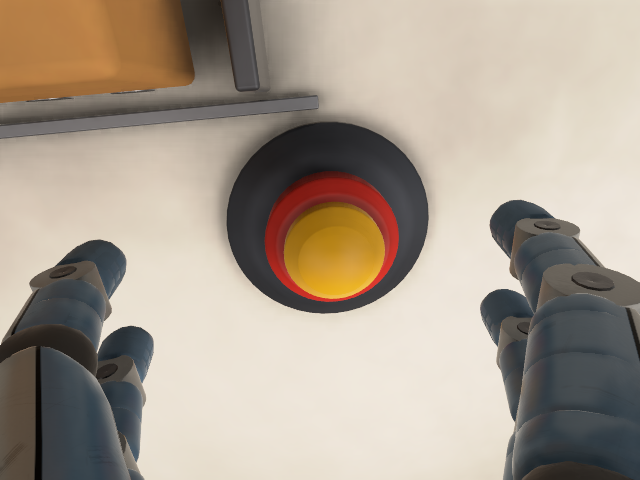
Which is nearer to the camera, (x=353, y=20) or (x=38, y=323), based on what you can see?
(x=38, y=323)

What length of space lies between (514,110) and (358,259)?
0.438 feet

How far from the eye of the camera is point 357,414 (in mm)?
292

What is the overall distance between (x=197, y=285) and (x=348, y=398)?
0.497 ft

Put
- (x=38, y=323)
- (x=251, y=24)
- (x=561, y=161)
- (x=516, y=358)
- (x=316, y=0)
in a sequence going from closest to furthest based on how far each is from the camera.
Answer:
(x=38, y=323) → (x=516, y=358) → (x=251, y=24) → (x=316, y=0) → (x=561, y=161)

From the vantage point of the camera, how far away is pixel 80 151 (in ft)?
0.66

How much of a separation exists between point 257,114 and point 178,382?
20.8cm

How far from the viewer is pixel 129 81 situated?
4.13 inches

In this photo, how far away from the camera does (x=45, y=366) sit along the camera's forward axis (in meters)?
0.06

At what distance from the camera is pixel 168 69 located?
0.410 ft

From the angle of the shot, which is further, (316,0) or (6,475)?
(316,0)

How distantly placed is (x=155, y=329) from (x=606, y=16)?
0.33m

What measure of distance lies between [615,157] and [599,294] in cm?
20.8

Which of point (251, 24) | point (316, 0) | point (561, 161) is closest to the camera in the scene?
point (251, 24)

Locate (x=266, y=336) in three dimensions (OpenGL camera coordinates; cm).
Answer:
(-3.9, -7.1, -25.7)

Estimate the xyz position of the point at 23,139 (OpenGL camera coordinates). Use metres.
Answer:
(-0.166, 0.056, -0.197)

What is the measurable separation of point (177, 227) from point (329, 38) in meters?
0.14

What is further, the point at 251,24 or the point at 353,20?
the point at 353,20

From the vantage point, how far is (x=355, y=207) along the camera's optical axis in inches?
6.91

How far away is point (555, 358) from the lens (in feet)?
0.18

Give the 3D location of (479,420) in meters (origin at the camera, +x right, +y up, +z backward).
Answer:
(0.137, -0.155, -0.303)

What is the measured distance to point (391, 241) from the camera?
190mm

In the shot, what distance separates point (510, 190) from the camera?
0.22 metres
